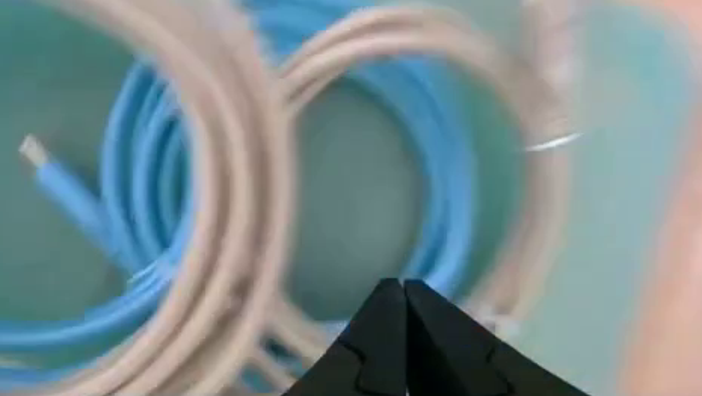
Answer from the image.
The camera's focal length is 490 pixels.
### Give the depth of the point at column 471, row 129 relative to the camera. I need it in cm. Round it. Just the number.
20

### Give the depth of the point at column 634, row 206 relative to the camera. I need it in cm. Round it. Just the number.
22

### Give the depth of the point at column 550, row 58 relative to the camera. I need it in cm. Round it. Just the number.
22

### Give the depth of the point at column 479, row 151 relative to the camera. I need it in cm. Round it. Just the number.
21

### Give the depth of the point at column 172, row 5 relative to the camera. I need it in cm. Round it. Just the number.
14

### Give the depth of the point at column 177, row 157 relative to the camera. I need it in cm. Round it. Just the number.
17

